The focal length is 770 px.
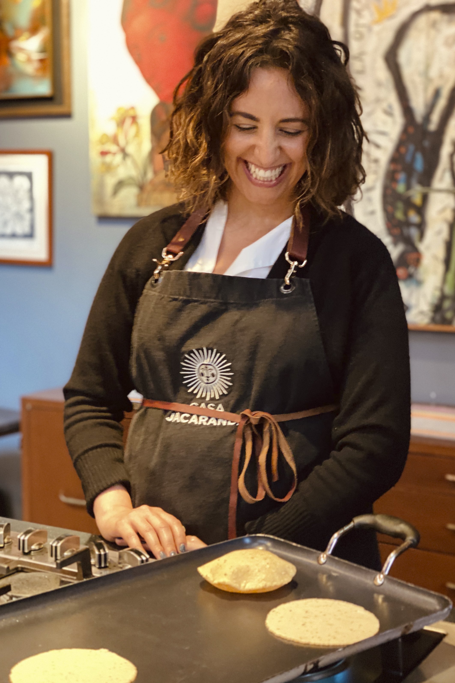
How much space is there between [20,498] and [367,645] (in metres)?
2.87

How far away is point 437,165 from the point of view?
2.62 m

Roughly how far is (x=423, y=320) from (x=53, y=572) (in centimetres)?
190

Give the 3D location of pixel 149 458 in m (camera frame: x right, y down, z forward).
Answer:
(-0.14, 0.20, 1.34)

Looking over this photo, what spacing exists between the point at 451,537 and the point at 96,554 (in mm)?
1542

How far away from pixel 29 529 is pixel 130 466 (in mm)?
243

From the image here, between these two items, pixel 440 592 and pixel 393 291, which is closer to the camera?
pixel 393 291

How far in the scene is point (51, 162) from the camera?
3254 mm

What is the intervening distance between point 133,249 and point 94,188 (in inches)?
72.0

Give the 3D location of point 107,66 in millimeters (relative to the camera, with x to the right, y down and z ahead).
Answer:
(-476, -1089, 3057)

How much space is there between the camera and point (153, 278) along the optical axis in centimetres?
140

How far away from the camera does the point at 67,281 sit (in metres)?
3.30

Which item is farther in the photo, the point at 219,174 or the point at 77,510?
the point at 77,510

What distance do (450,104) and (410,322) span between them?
2.45 feet

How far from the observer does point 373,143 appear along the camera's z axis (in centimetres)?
271

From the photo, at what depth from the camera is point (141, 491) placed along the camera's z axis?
1344 millimetres

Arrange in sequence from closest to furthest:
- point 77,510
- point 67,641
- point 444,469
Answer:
1. point 67,641
2. point 444,469
3. point 77,510

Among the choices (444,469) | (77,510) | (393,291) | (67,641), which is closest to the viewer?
(67,641)

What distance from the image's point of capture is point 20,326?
3410mm

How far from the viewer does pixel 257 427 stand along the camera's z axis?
1281 millimetres

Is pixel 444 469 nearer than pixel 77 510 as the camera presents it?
Yes

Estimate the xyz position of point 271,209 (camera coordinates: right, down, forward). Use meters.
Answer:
(0.08, -0.24, 1.42)

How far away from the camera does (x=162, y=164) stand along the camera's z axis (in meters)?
3.02
